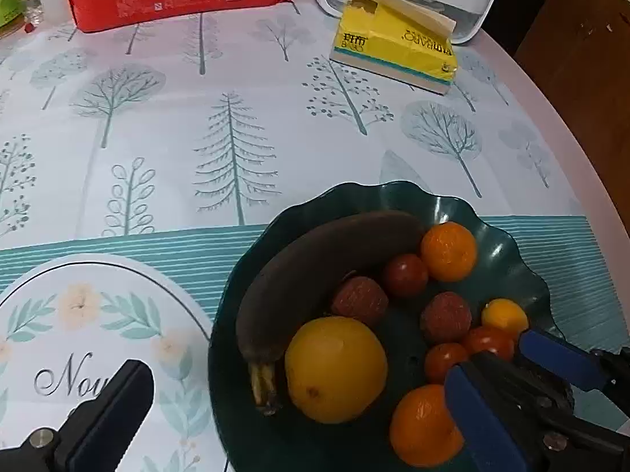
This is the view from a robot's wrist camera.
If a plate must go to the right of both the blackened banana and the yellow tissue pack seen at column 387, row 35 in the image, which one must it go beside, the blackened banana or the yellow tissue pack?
the yellow tissue pack
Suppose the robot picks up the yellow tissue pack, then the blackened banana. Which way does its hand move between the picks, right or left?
left
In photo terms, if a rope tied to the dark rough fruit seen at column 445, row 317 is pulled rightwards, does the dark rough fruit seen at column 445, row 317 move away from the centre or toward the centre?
away from the centre
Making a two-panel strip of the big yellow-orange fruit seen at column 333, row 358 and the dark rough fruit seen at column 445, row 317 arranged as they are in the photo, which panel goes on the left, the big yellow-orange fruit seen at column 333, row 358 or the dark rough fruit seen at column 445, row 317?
the big yellow-orange fruit
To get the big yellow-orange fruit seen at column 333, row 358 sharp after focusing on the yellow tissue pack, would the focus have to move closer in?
yes
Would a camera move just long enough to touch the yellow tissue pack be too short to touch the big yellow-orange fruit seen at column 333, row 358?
no
